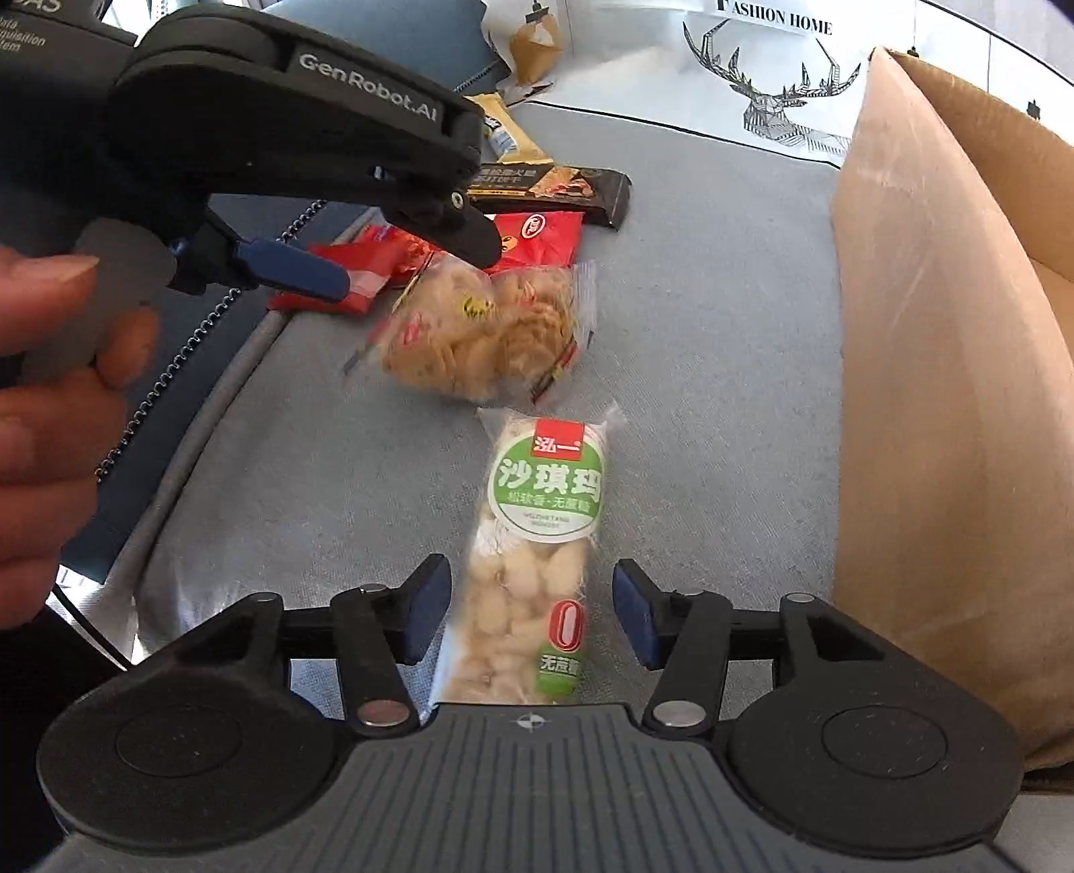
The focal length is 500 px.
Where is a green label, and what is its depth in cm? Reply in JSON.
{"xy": [550, 501], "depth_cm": 14.3}
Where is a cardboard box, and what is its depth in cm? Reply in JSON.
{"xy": [945, 374], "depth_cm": 10.4}
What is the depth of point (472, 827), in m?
0.039
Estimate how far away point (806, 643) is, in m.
0.069
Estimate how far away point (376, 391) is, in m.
0.227
